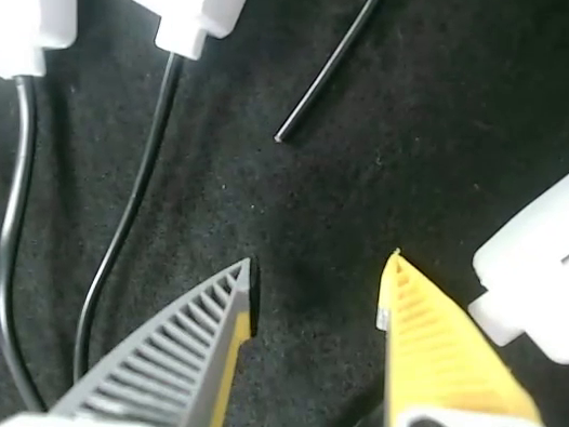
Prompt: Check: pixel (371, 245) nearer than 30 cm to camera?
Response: Yes.

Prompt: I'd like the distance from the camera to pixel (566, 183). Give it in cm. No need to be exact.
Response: 11 cm.

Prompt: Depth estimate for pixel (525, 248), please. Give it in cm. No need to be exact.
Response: 11 cm.

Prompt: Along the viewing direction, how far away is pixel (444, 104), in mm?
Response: 120 mm.

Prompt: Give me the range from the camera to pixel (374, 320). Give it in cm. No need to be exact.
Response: 13 cm.

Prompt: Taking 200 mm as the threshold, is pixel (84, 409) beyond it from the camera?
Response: No.

